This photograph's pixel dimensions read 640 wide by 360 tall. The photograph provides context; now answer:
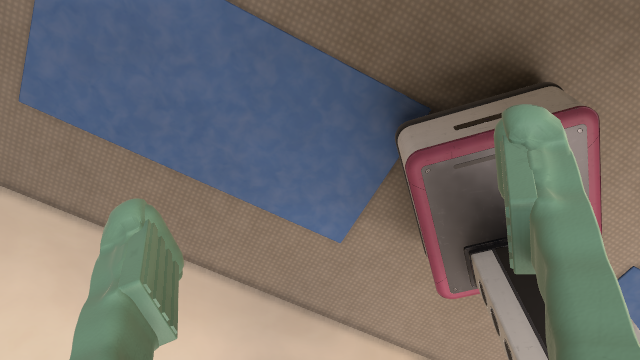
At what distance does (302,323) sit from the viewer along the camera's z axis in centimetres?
140.2

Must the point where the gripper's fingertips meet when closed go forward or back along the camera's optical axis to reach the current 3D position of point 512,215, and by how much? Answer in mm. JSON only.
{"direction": "back", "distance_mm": 42}

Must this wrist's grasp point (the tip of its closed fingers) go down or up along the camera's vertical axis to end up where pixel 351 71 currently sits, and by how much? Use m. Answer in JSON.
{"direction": "up", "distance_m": 0.265}

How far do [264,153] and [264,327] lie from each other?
53.6 cm

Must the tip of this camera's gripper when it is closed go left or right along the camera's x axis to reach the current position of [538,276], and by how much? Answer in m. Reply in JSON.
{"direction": "right", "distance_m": 0.043}

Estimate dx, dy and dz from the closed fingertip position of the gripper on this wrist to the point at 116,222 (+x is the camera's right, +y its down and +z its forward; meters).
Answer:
(-0.060, 0.008, -0.009)

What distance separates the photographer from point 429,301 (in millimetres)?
1417

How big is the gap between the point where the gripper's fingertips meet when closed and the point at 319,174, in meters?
1.062

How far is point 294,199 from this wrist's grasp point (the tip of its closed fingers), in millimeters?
1109

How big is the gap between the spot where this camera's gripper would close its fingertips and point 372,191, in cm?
109.0

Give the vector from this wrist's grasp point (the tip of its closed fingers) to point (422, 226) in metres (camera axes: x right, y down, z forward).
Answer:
(0.228, 0.100, 0.847)

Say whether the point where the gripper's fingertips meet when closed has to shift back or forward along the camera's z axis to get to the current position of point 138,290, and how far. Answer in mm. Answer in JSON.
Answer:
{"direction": "back", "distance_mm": 31}

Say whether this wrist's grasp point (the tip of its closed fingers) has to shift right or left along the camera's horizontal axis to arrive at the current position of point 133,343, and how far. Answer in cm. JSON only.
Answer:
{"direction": "left", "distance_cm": 4.4}

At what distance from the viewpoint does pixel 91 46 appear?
105.5 centimetres

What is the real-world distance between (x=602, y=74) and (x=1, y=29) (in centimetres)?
143.9

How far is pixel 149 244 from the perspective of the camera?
0.395ft

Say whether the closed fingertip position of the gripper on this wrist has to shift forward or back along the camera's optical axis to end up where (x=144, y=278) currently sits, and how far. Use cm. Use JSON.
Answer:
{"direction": "back", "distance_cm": 2.8}

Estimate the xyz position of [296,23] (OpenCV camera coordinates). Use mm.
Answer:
(-54, -362, 1013)

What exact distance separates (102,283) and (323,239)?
1216 millimetres

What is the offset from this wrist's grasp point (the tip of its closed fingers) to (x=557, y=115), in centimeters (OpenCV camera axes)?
(46.1, -13.0, 71.7)
